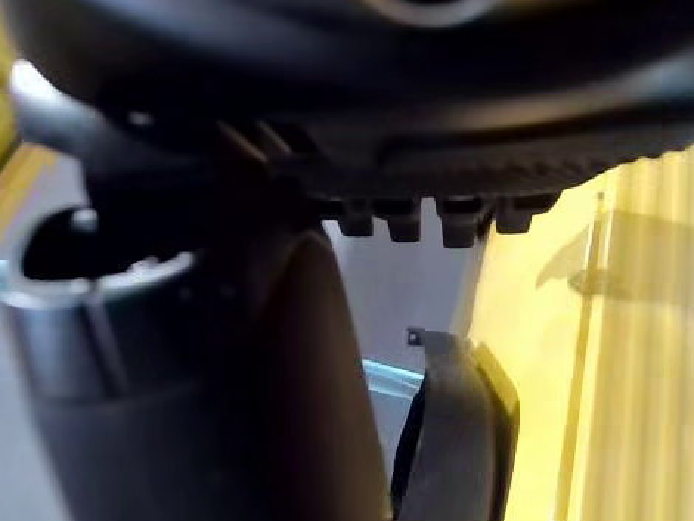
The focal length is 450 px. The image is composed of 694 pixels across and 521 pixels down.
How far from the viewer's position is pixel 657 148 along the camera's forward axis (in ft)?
0.208

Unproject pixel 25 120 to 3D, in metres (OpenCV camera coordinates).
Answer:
(-0.043, -0.019, 0.064)

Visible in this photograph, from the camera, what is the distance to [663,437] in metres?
0.121

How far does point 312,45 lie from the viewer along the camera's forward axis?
0.050 metres

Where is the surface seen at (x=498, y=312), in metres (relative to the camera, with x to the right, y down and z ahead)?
(0.081, 0.028, 0.235)

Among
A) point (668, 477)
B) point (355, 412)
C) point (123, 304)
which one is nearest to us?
point (123, 304)

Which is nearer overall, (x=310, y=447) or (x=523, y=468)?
(x=310, y=447)

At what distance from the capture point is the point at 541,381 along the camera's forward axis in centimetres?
15.3

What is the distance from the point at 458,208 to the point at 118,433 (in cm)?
8.6

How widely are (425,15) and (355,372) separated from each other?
53 mm

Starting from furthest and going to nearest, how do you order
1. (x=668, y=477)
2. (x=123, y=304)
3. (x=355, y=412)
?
1. (x=668, y=477)
2. (x=355, y=412)
3. (x=123, y=304)

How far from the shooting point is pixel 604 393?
0.412 feet

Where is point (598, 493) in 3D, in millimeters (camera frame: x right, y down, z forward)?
(70, 65, 118)

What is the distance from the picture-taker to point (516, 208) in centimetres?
10.7

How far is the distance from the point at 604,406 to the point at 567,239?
0.222 feet

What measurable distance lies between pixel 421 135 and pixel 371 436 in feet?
0.167

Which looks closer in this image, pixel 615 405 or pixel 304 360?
pixel 304 360

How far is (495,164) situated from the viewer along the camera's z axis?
0.068 metres

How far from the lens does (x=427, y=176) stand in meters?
0.073

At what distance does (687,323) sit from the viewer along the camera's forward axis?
129mm

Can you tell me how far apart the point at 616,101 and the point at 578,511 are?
4.54 inches

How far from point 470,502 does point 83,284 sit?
154mm

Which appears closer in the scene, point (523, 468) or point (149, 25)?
point (149, 25)
